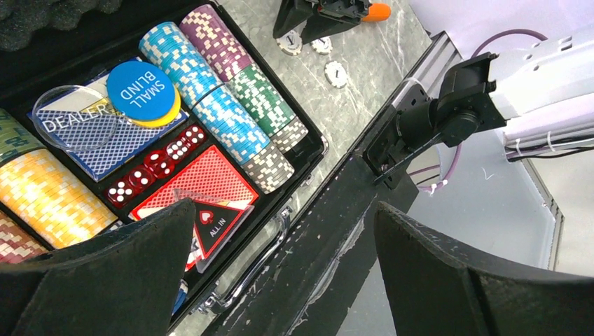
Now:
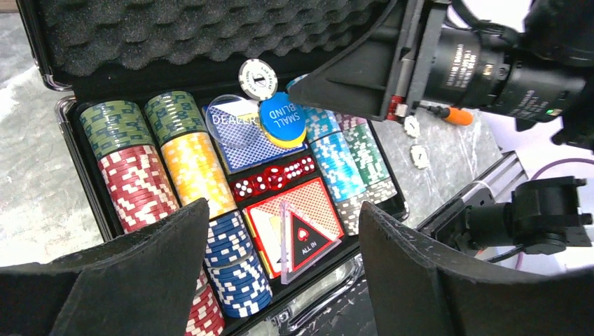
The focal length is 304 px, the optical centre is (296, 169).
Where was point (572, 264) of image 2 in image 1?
[509, 130]
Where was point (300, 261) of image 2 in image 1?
[212, 244]
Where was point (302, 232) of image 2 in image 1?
[204, 214]
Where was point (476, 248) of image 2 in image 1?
[411, 152]
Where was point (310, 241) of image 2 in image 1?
[217, 220]
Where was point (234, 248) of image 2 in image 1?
hidden
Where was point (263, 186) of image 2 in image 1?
[144, 180]
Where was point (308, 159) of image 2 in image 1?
[194, 129]
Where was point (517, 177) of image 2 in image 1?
[450, 60]
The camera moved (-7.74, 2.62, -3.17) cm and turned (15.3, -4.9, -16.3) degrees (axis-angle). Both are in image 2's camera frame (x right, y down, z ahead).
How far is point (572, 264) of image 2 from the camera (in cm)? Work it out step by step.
Same point in image 1: (509, 130)
Lens distortion: small
Without the rotation = (509, 130) rotated by (-15.3, 4.9, 16.3) degrees = (548, 283)
Shift in x = 548 - 572 = -24 px
Pixels from centre = 548 - 296 = 252 px
Depth = (focal length * move right - pixels from centre * move ahead) / shift = (304 * (-7.74) - 252 * (-3.17)) / (-24) = (-2352.96 - (-798.84)) / (-24) = -1554.12 / (-24) = 64.8 cm
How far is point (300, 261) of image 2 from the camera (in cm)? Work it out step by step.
Same point in image 1: (212, 244)
Lens distortion: small
Without the rotation = (212, 244) rotated by (-15.3, 4.9, 16.3) degrees = (202, 308)
Shift in x = 202 - 300 = -98 px
Pixels from centre = 202 - 296 = -94 px
Depth = (focal length * move right - pixels from centre * move ahead) / shift = (304 * (-7.74) - (-94) * (-3.17)) / (-98) = (-2352.96 - 297.98) / (-98) = -2650.94 / (-98) = 27.1 cm
